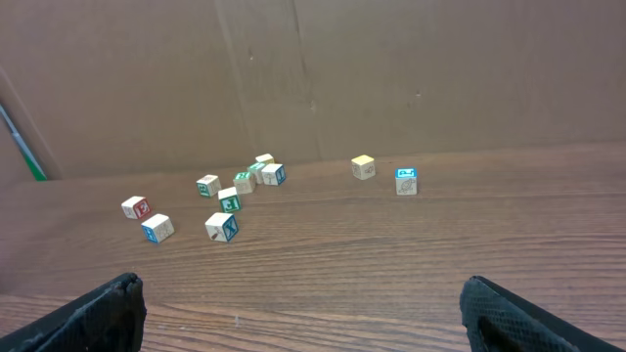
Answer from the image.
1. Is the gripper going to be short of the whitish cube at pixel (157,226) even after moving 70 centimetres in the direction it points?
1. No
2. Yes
1
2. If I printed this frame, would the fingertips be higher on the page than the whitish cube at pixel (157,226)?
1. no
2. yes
1
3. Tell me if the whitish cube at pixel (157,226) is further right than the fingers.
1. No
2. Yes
1
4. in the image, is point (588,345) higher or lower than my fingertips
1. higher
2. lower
2
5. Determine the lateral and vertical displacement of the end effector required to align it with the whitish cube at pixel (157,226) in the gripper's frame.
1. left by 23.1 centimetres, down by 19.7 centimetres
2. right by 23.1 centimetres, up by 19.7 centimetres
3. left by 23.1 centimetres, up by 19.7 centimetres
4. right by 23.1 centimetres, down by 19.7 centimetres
1
